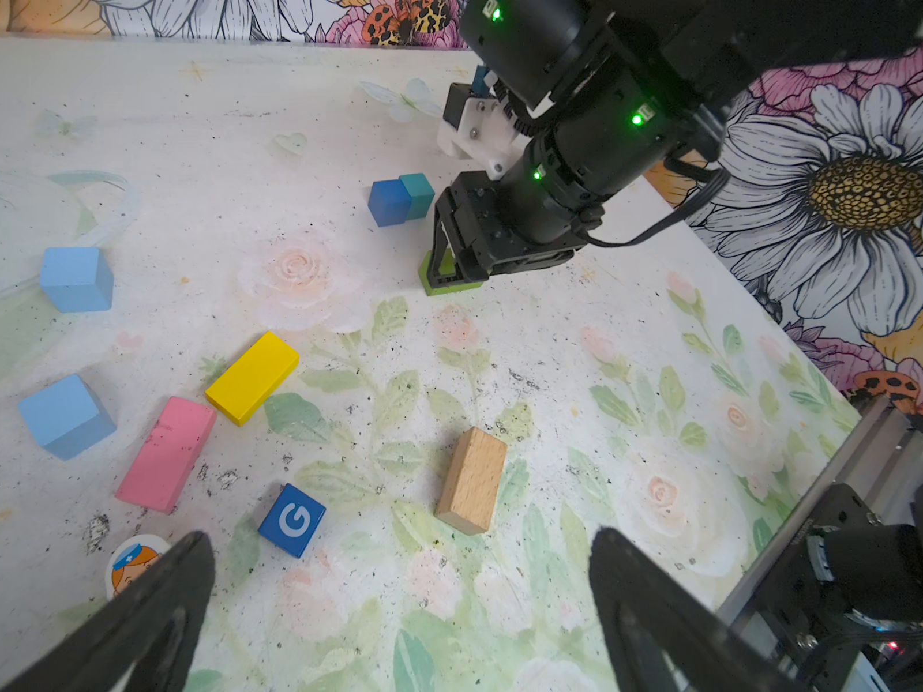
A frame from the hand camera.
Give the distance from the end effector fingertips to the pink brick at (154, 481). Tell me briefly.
Looks like 19.9 cm.
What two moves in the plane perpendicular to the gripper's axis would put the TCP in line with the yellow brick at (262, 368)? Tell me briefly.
Go 9.8 cm to the left and 5.7 cm down.
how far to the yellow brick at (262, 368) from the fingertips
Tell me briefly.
About 21.0 cm.
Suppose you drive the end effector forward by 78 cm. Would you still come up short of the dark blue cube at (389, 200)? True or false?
False
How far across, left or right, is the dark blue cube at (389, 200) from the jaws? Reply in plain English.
1.0 cm to the left to line up with the dark blue cube at (389, 200).
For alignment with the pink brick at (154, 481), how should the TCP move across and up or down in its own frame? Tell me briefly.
Go 14.3 cm to the left and 8.7 cm down.
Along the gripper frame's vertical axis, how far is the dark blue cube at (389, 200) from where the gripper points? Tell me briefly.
Moving 2.7 cm up aligns it.
